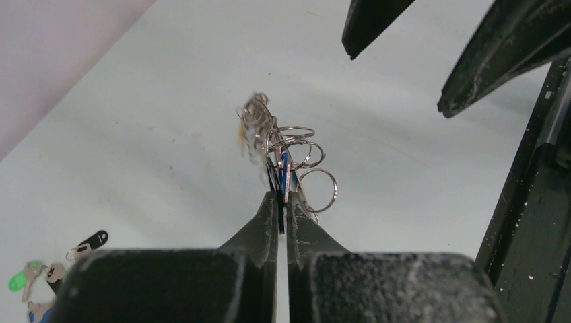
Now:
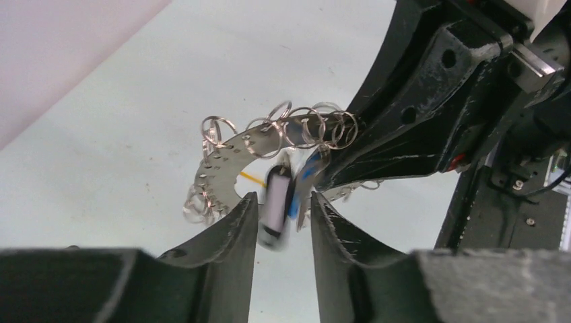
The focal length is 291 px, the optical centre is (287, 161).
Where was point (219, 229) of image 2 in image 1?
on the gripper
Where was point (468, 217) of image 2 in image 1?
[526, 202]
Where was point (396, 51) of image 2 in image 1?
moved
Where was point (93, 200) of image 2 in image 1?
[118, 184]
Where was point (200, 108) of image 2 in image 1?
[223, 85]
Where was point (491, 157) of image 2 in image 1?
[555, 133]
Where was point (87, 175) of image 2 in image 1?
[110, 158]
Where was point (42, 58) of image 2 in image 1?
[58, 36]
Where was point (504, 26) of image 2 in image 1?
moved
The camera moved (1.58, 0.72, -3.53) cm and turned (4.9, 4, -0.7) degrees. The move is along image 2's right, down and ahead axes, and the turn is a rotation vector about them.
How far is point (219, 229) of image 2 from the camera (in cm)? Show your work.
In image 1: it moves with the camera, so can't triangulate
Depth ~ 9.4 cm
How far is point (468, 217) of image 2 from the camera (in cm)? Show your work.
In image 1: (526, 202)
Lens distortion: small
Corrected for the turn = (526, 202) rotated by (-4.9, -4, 0.7) degrees = (497, 228)
Shift in x = 497 - 468 = 29 px
Pixels from centre = 497 - 287 = 210 px
Depth = (focal length * move right - pixels from centre * move ahead) / shift = (291 * 1.58 - 210 * (-3.53)) / 29 = (459.78 - (-741.3)) / 29 = 1201.08 / 29 = 41.4 cm
